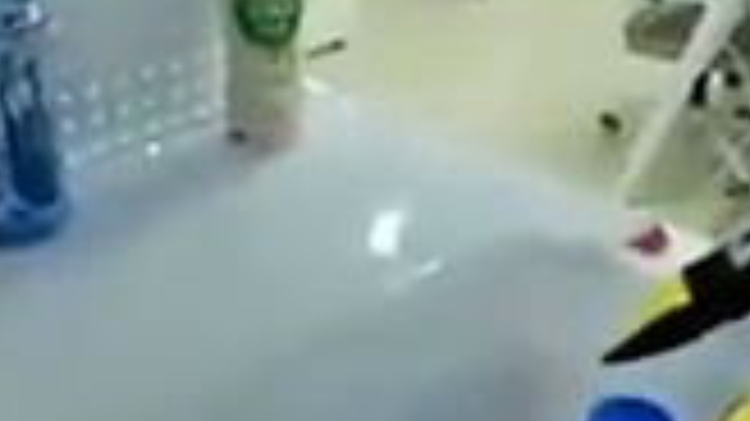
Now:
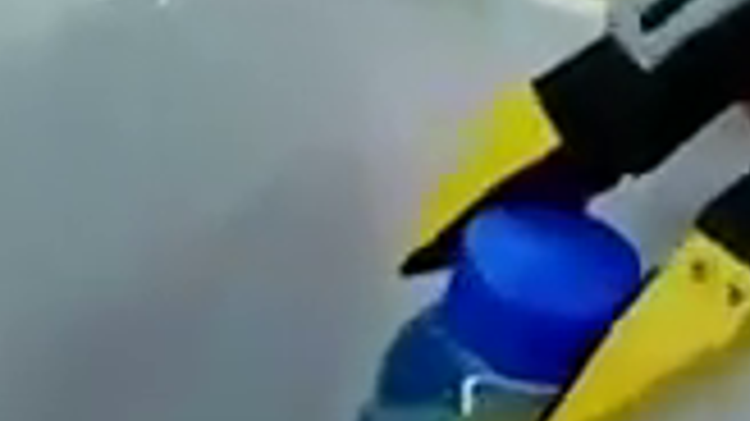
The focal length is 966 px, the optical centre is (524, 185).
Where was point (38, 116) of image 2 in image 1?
[370, 351]
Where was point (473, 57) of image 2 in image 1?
[602, 300]
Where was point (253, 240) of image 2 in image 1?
[477, 404]
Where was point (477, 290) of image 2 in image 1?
out of view
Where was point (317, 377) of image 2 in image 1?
out of view
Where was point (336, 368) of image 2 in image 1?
out of view
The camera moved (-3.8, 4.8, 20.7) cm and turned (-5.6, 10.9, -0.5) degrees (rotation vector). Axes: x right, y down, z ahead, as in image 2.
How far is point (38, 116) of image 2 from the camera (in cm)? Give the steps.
Same point in image 1: (370, 351)
Lens distortion: too large to triangulate
Depth ≈ 19.6 cm
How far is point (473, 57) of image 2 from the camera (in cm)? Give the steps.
Same point in image 1: (602, 300)
Lens distortion: small
With the camera's turn undone = (602, 300) rotated by (5.6, -10.9, 0.5) degrees = (417, 205)
Disparity in y = 205 - 57 = 148 px
Pixels from centre = 205 - 185 = 20 px
Depth = (focal length × move down - pixels from centre × move ahead) / disparity = (966 × 4.8 - 20 × 20.7) / 148 = (4636.8 - 414) / 148 = 4222.8 / 148 = 28.5 cm
